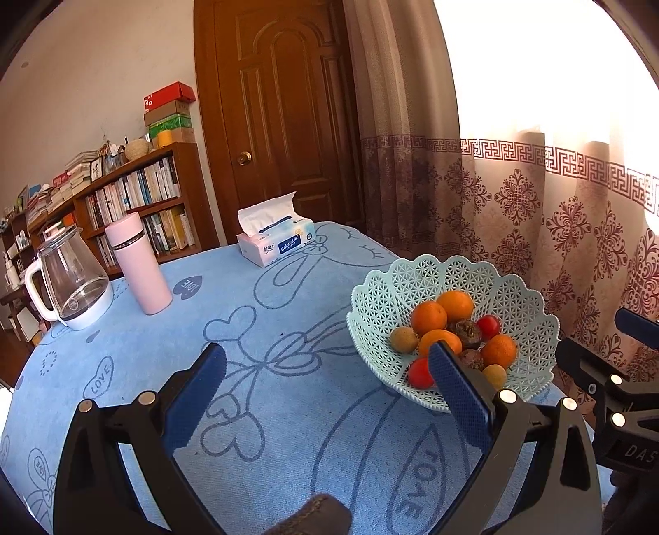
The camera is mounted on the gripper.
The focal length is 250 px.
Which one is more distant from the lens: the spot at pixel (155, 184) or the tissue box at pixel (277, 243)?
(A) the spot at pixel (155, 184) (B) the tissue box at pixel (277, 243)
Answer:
A
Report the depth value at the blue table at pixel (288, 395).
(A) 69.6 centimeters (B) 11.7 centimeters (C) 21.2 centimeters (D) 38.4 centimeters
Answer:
C
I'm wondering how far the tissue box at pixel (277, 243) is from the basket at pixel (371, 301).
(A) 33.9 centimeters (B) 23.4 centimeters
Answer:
B
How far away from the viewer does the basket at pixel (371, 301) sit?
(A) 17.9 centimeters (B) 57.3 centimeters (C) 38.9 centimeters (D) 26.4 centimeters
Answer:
D
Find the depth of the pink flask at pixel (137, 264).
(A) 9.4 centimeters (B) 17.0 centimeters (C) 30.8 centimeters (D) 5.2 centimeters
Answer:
C
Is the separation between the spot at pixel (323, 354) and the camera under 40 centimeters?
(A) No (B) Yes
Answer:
B
